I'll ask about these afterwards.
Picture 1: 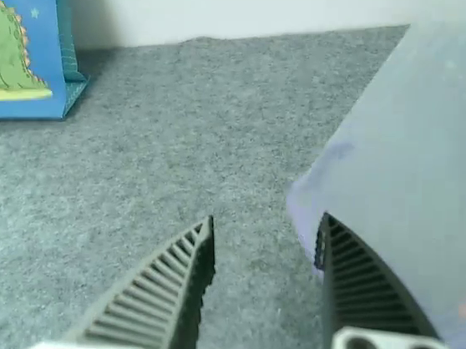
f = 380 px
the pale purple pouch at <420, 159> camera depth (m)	0.31
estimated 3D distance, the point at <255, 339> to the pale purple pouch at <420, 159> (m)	0.19
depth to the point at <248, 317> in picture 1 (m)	0.25
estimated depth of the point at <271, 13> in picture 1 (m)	0.46
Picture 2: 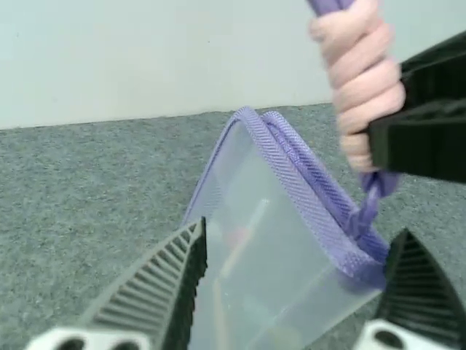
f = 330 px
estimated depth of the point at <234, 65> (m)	0.59
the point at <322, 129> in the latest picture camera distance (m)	0.67
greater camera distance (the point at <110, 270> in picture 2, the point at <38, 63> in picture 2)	point at <38, 63> in picture 2
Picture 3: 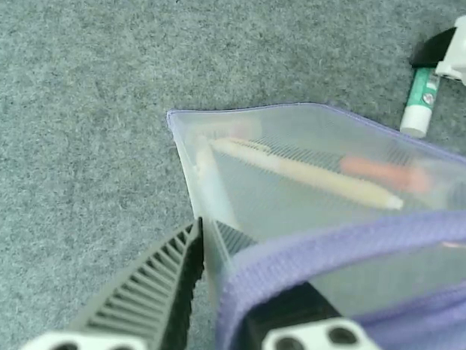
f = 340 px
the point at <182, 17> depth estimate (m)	0.29
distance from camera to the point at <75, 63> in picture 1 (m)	0.42
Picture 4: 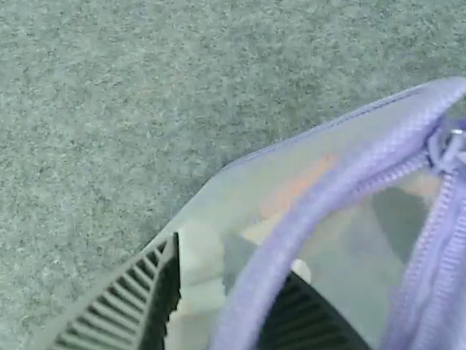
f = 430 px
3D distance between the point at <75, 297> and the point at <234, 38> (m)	0.23
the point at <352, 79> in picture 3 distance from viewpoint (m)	0.30
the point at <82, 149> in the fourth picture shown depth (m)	0.31
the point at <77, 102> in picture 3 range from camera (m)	0.27
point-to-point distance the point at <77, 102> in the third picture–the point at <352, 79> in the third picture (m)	0.23
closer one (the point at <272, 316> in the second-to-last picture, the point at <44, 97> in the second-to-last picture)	point at <272, 316> in the second-to-last picture
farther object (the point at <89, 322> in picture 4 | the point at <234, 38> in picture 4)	point at <234, 38> in picture 4
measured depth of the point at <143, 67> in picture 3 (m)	0.28
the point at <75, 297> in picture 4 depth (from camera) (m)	0.27
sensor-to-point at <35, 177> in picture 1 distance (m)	0.36
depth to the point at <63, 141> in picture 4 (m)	0.31
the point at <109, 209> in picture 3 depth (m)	0.26
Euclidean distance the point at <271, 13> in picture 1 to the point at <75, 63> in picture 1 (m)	0.24
